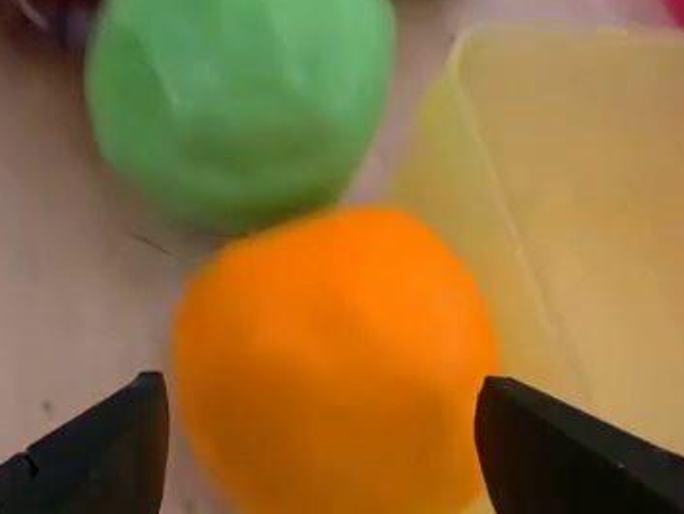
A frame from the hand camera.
1. Quick one: the green apple at pixel 241,66 or the orange at pixel 336,377, which is farther out from the camera? Format: JSON
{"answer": "green apple"}
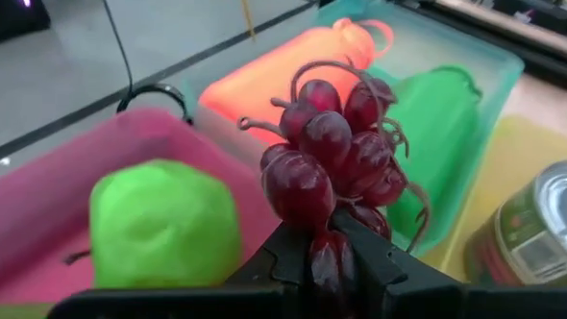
2. Quick one: point 126,185 or point 362,187, which is farther out from the camera? Format: JSON
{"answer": "point 126,185"}
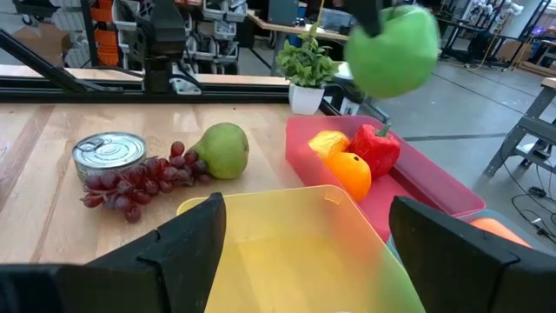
3. Quick one: the apple at pixel 393,49 or point 442,133, which is farther out from the camera? Format: JSON
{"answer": "point 442,133"}
